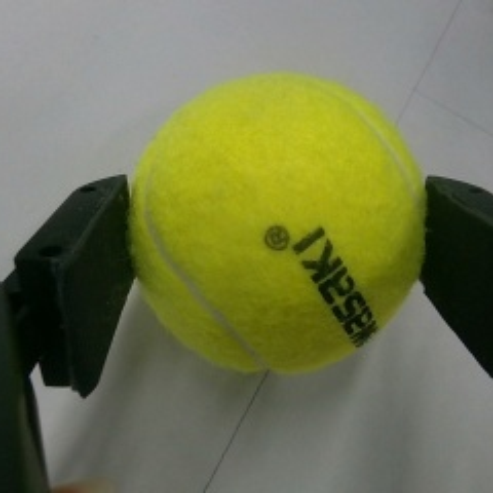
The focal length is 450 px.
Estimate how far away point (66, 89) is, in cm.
14.7
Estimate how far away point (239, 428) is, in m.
0.115
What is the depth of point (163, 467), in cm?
10.8
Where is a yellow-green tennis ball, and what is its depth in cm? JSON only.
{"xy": [278, 218], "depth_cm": 6.6}
